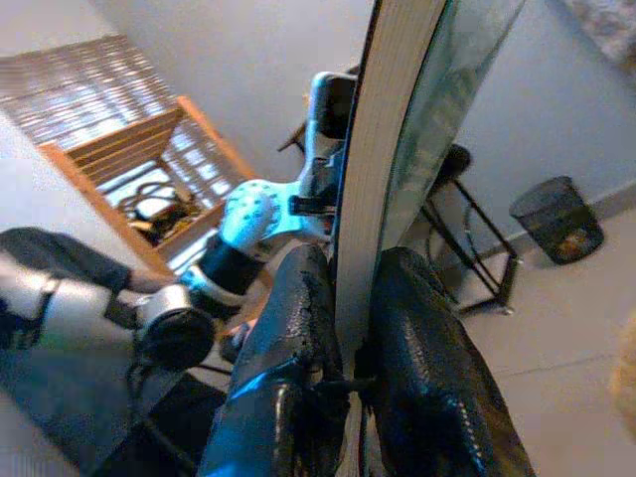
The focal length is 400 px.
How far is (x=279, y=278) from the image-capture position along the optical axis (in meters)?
0.078

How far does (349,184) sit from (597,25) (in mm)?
1433

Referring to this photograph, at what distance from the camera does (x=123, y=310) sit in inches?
14.94

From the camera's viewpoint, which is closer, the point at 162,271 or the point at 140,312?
the point at 140,312

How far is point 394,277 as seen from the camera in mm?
72

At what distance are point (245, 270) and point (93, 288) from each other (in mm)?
142

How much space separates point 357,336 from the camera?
0.242 feet

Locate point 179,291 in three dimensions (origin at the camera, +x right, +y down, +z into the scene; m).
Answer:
(-0.134, 0.055, 0.389)

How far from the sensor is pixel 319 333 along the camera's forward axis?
0.063 meters

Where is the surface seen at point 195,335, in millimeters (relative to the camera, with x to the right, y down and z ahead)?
(-115, 95, 377)

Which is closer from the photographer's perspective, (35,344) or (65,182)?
(35,344)

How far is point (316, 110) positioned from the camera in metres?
0.271

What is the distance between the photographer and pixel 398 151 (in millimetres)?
62

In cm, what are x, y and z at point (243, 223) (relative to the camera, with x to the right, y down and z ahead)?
(-6.9, -1.0, 37.2)

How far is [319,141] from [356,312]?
22.5 cm

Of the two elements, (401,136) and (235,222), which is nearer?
(401,136)

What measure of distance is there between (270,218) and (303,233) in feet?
0.138

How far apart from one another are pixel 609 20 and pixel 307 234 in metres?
1.254

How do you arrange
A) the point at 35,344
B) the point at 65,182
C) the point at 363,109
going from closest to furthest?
1. the point at 363,109
2. the point at 35,344
3. the point at 65,182

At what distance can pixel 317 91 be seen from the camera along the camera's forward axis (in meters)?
0.272

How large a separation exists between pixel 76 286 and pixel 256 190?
188mm

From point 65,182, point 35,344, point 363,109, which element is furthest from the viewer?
point 65,182

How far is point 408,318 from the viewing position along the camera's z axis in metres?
0.065
